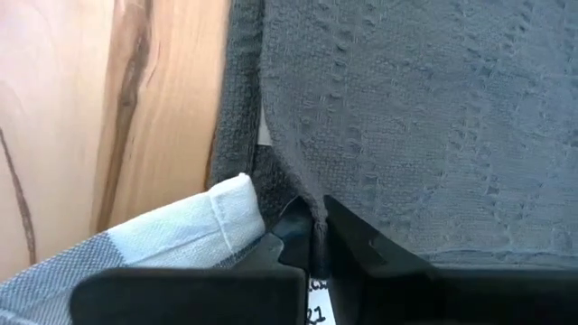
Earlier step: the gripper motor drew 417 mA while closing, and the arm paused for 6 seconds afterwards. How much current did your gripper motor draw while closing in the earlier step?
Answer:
It drew 417 mA.
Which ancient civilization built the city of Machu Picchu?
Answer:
The Inca
Measure the straight-line distance from the towel at (407, 107) to the surface at (14, 233).
Answer:
15.5 cm
whether the towel at (407, 107) is farther from the viewer than the surface at (88, 165)
Reply YES or NO.
Answer:
YES
How much distance separates the camera from the surface at (14, 233)?
Answer:
9.4 cm
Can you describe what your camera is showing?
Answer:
A black gripper is at the edge of a dark grey textured cloth, with a white and blue-grey cloth beside it on a wooden surface.
